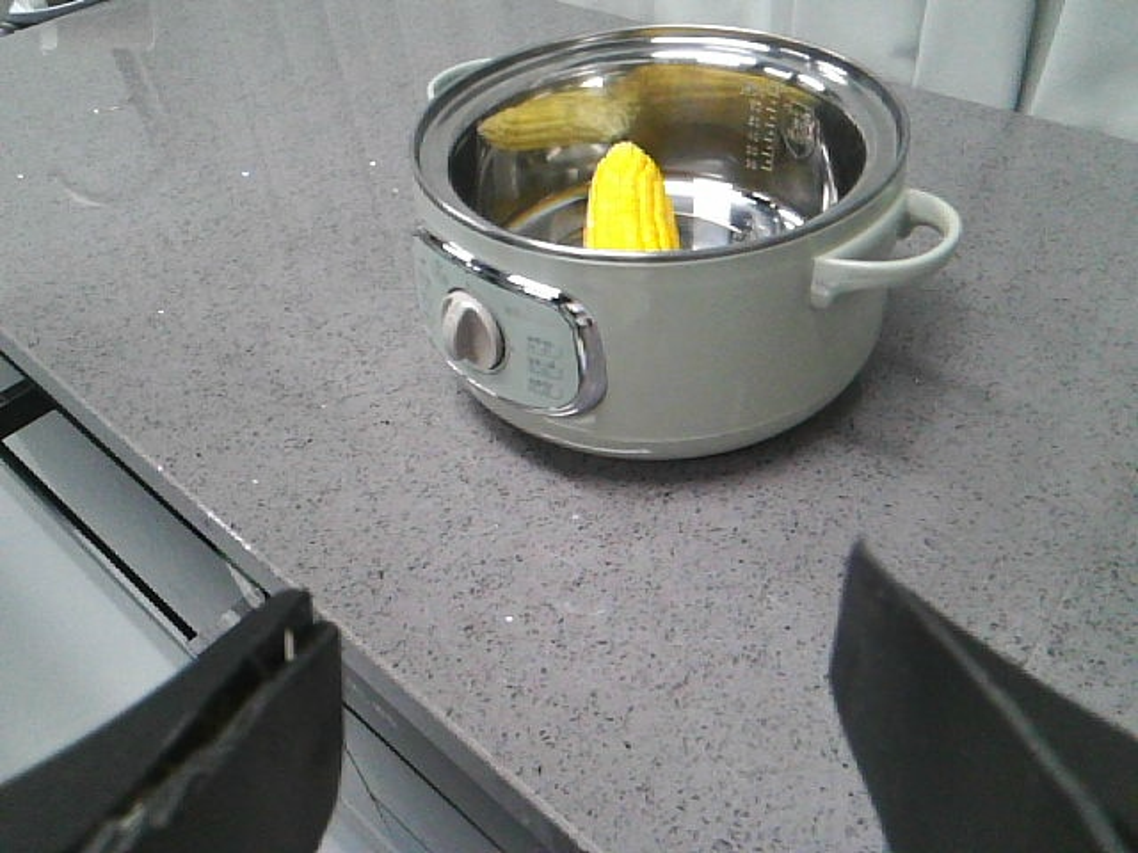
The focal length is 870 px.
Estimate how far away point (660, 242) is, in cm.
44.0
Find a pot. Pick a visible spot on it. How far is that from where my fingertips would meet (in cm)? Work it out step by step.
Where the fingertips would meet: at (585, 646), depth ≈ 11.7 cm
Pot: at (712, 356), depth ≈ 37.5 cm
Forward = object depth - fingertip depth = 37.5 - 11.7 = 25.8 cm
Right of the fingertips ≈ 6.1 cm
Down from the fingertips ≈ -5.3 cm
Distance = √(forward² + right² + down²) = √(25.8² + 6.1² + (-5.3)²) = 27.0 cm
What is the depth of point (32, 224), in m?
0.670
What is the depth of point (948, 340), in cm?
50.2
